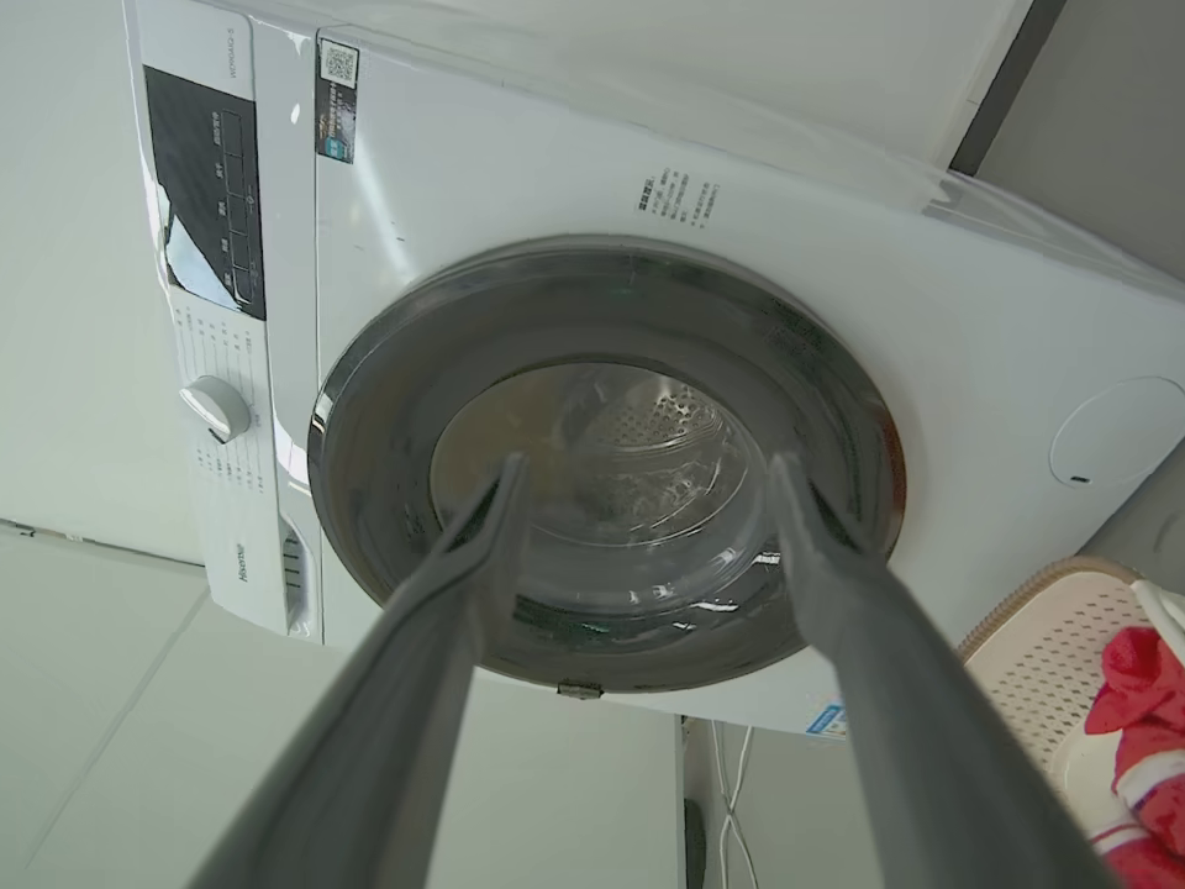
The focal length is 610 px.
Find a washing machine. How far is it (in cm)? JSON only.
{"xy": [503, 257], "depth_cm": 37.5}
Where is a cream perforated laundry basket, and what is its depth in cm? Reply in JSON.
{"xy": [1035, 650], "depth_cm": 51.6}
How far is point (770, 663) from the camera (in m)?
0.618
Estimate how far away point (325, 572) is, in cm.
59.9
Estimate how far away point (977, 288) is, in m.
0.422
